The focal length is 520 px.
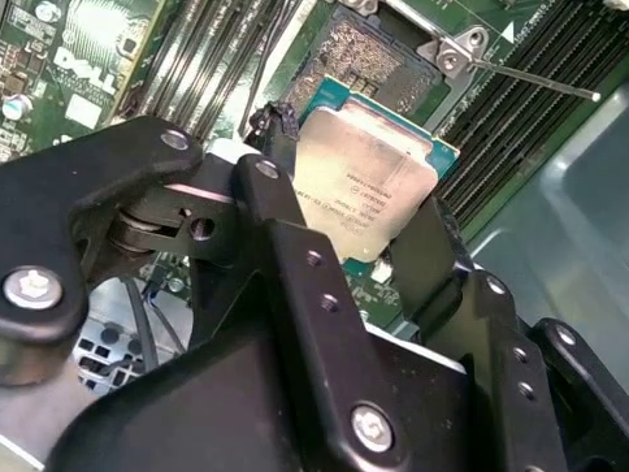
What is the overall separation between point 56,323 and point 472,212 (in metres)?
0.21

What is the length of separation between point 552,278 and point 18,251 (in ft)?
0.62

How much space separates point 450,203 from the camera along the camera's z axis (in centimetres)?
24.3

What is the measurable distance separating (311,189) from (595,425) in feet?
0.30

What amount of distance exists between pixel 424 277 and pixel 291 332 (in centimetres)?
7.4

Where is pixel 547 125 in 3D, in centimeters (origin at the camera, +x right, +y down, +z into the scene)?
(10.0, -4.7, 21.8)

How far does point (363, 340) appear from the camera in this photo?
77 millimetres

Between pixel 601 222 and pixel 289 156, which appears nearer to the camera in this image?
pixel 289 156

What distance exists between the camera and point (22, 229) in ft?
0.23

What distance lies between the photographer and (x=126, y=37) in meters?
0.20

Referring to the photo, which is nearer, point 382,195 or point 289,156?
point 289,156

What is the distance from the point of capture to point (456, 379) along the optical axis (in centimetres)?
9.3

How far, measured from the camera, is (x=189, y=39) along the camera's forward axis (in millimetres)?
201

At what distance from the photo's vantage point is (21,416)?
60 mm

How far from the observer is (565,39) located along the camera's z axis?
0.650 feet

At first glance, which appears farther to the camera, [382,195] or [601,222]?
[601,222]

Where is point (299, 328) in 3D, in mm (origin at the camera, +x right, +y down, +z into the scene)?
(-2, 13, 73)

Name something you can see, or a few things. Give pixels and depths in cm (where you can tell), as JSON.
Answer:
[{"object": "open socket", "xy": [359, 52], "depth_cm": 20.2}, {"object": "cpu", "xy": [359, 182], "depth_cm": 15.2}, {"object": "thin retention lever", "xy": [538, 79]}]
